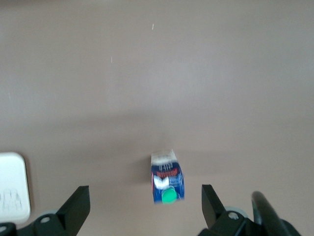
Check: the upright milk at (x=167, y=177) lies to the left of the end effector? no
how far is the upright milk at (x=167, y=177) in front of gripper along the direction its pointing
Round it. approx. 25 centimeters
